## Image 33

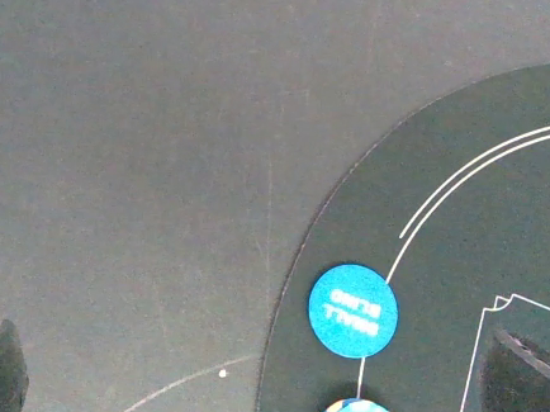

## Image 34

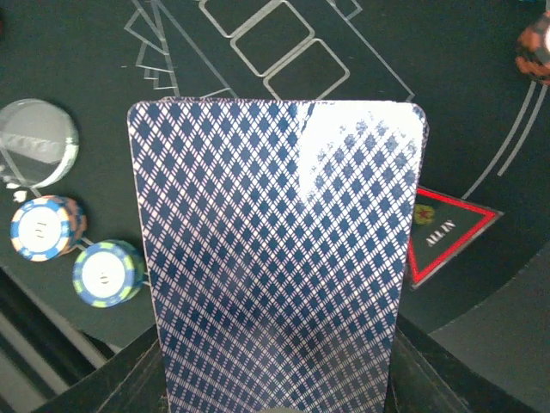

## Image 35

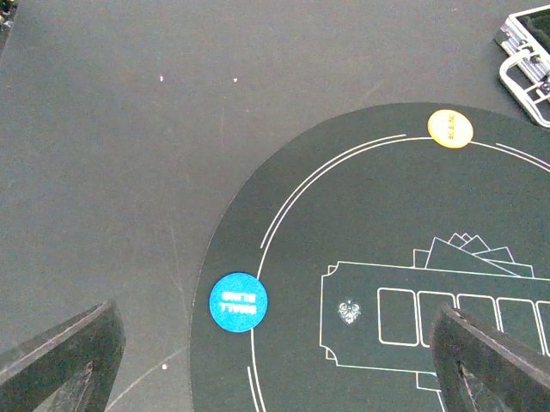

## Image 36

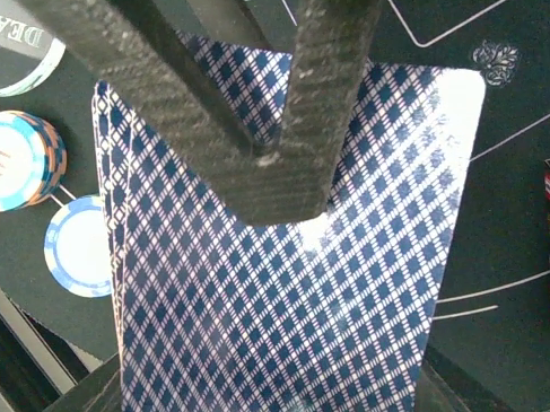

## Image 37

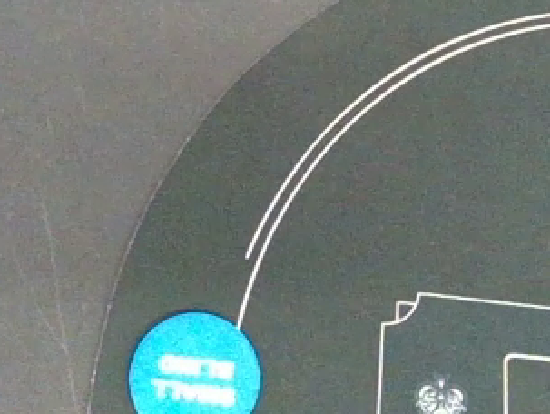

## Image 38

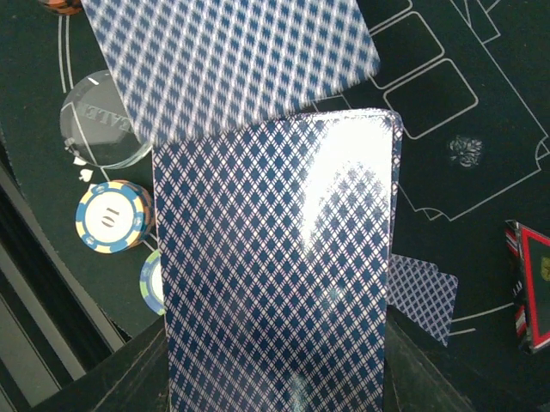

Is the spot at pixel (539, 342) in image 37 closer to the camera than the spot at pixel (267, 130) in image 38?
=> no
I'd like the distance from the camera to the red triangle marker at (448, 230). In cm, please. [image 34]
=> 19.2 cm
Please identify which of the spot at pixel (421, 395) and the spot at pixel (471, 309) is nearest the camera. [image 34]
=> the spot at pixel (421, 395)
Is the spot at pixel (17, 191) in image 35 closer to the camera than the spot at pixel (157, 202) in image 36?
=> no
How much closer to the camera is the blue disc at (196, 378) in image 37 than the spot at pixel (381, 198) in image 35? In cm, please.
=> 6.6 cm
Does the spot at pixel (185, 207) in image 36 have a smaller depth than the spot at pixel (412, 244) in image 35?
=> yes
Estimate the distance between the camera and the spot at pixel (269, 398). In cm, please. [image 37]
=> 26.8 cm
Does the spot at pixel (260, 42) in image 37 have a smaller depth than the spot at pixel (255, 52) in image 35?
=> yes
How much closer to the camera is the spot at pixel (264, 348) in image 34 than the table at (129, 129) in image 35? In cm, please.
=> 27.9 cm
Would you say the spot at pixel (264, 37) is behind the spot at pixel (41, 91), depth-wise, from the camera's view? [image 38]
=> no
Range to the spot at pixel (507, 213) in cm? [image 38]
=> 18.5 cm
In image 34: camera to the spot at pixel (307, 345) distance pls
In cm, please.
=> 7.6 cm
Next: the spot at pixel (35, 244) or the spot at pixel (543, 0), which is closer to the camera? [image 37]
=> the spot at pixel (35, 244)
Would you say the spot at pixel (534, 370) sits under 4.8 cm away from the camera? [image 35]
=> no
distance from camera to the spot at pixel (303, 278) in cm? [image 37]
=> 28.6 cm
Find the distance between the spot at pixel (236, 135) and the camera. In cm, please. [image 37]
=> 30.6 cm
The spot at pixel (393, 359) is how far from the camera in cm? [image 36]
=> 7.8 cm
